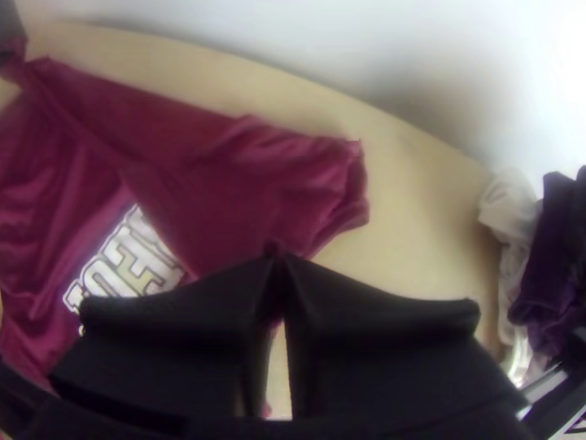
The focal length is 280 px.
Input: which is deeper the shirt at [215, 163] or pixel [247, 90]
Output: Pixel [247, 90] sits farther back.
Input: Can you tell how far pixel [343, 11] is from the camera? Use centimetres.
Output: Maybe 34.7 cm.
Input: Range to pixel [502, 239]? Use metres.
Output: 0.273 m.
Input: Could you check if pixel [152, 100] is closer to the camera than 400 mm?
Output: yes
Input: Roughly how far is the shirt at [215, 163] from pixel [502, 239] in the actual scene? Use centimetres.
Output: Around 34.7 cm.
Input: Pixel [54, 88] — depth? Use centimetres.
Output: Pixel [54, 88] sits about 28.5 cm away.
